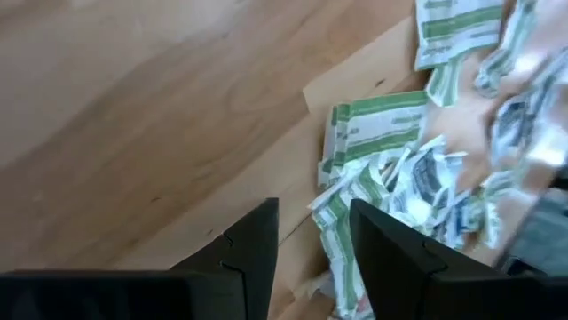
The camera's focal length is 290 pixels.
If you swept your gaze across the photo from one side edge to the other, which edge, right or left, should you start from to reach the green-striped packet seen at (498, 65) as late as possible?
left
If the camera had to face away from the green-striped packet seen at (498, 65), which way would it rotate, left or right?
left
